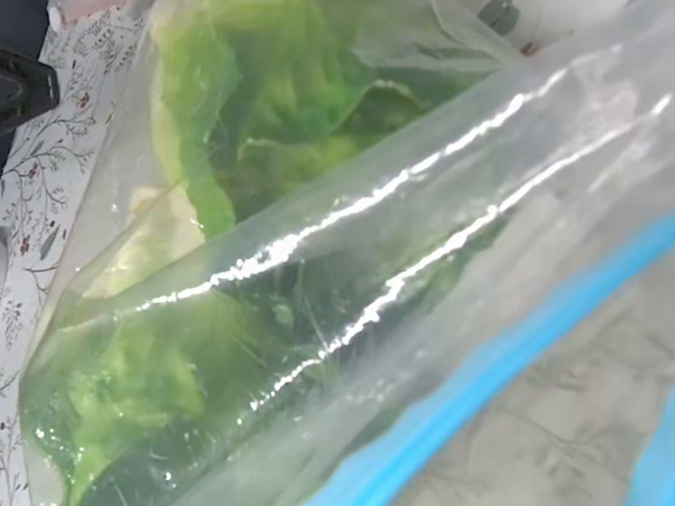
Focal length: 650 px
Quick one: depth of the surface at column 606, row 391?
Answer: about 19.3 centimetres
Give the range difference of the surface at column 585, row 19 relative to the surface at column 321, row 148.
Answer: about 5.5 centimetres
Depth estimate for the surface at column 24, row 67, please.
Answer: about 26.0 centimetres
For this image, is the camera closer to the surface at column 20, row 295 or not, when compared with the surface at column 321, row 41? Yes or no?
Answer: no
